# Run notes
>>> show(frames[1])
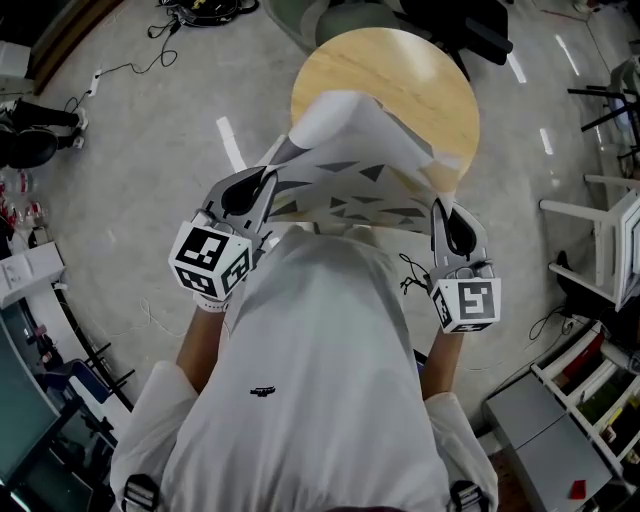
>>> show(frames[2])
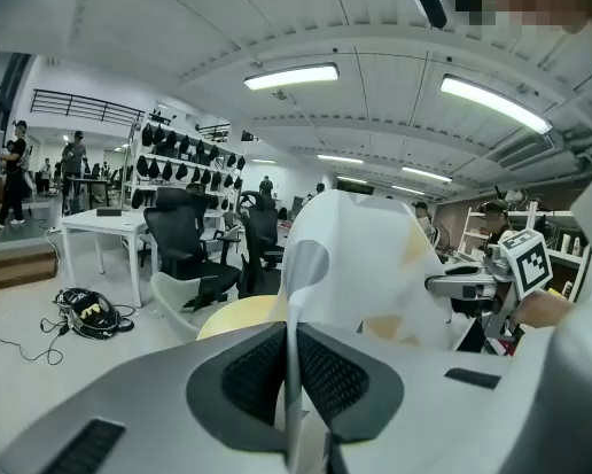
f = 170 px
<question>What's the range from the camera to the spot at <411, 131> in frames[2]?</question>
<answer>~2.43 m</answer>
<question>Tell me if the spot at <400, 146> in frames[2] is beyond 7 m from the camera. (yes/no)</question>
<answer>no</answer>
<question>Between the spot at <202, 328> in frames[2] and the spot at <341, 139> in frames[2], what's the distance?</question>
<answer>~4.52 m</answer>
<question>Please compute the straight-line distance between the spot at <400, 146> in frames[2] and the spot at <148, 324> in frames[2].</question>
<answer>~5.01 m</answer>
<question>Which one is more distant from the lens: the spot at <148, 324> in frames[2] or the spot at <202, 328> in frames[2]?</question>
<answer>the spot at <148, 324> in frames[2]</answer>
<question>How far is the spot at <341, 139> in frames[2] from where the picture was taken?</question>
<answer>~3.83 m</answer>
